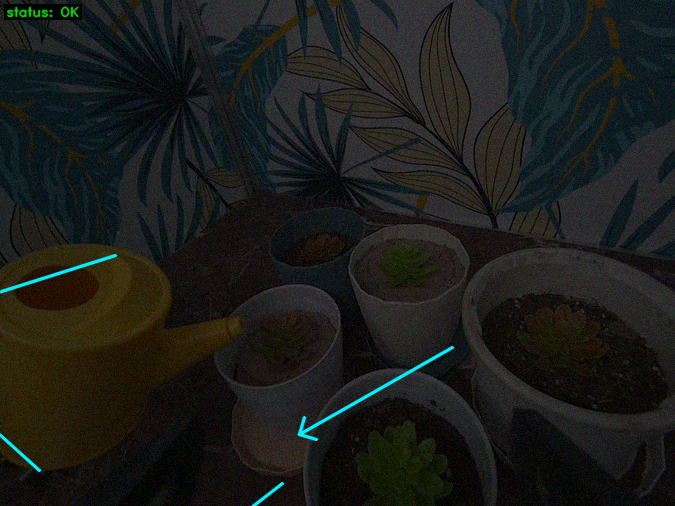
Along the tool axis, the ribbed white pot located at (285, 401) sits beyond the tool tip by 149mm.
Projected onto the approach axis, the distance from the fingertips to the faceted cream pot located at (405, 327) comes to 204mm.
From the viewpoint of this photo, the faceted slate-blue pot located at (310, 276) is 400mm away.
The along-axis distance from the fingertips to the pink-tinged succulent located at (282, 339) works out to 197mm.
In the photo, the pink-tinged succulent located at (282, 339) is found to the left of the gripper.
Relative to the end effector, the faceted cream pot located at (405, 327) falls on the right.
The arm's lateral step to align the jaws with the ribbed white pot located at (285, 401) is 68mm left.
